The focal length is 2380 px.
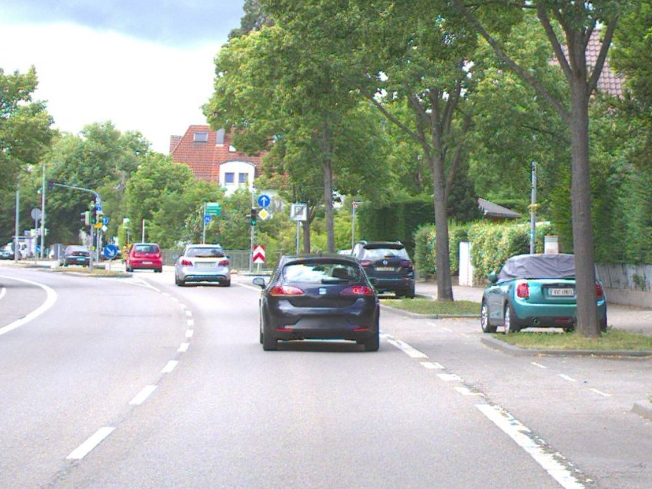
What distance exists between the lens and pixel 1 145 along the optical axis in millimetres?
80187

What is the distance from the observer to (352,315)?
33921mm

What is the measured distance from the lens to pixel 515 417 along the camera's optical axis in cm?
2153

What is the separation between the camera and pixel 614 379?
90.7ft

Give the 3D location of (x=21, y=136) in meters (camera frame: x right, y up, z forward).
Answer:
(-10.20, 3.58, 79.93)

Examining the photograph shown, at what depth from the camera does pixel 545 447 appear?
18.5 m

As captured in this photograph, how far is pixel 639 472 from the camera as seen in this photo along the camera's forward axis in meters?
16.3

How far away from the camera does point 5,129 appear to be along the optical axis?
79502 mm

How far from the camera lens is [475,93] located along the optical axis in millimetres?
55395

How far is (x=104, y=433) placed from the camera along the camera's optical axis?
19.2m
